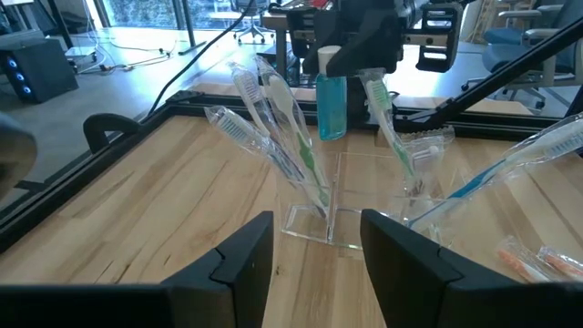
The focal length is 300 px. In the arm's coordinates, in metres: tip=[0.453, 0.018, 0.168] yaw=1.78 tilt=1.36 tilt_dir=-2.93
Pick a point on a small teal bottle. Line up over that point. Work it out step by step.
Small teal bottle: at (331, 86)
Going straight down, the gripper lands: below the picture
Error right in the picture ≈ 0.025 m
Error up in the picture ≈ 0.192 m
Picture right, in the arm's axes = (cos(yaw), sin(yaw)) = (cos(1.78), sin(1.78)) = (-0.208, 0.978)
Picture up, in the arm's axes = (-sin(yaw), cos(yaw)) = (-0.978, -0.208)
Move = error right × picture right + error up × picture up = 0.025 × (-0.208, 0.978) + 0.192 × (-0.978, -0.208) = (-0.193, -0.015) m
Target = tip + move = (0.453, 0.018) + (-0.193, -0.015) = (0.260, 0.003) m
Length of the move = √((-0.193)² + (-0.015)²) = 0.194 m
Already lined up (within 0.02 m)? 0.194 ≥ 0.02, so no
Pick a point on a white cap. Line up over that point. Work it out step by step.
White cap: at (326, 51)
Going straight down, the gripper lands: below the picture
Error right in the picture ≈ 0.020 m
Error up in the picture ≈ 0.195 m
Picture right, in the arm's axes = (cos(yaw), sin(yaw)) = (cos(1.78), sin(1.78)) = (-0.208, 0.978)
Picture up, in the arm's axes = (-sin(yaw), cos(yaw)) = (-0.978, -0.208)
Move = error right × picture right + error up × picture up = 0.020 × (-0.208, 0.978) + 0.195 × (-0.978, -0.208) = (-0.195, -0.021) m
Target = tip + move = (0.453, 0.018) + (-0.195, -0.021) = (0.258, -0.003) m
Length of the move = √((-0.195)² + (-0.021)²) = 0.196 m
Already lined up (within 0.02 m)? 0.196 ≥ 0.02, so no
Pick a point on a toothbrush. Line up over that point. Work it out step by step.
Toothbrush: at (559, 140)
Going straight down, the gripper lands: below the picture
Error right in the picture ≈ 0.189 m
Error up in the picture ≈ 0.112 m
Picture right, in the arm's axes = (cos(yaw), sin(yaw)) = (cos(1.78), sin(1.78)) = (-0.208, 0.978)
Picture up, in the arm's axes = (-sin(yaw), cos(yaw)) = (-0.978, -0.208)
Move = error right × picture right + error up × picture up = 0.189 × (-0.208, 0.978) + 0.112 × (-0.978, -0.208) = (-0.149, 0.162) m
Target = tip + move = (0.453, 0.018) + (-0.149, 0.162) = (0.304, 0.180) m
Length of the move = √((-0.149)² + 0.162²) = 0.220 m
Already lined up (within 0.02 m)? 0.220 ≥ 0.02, so no
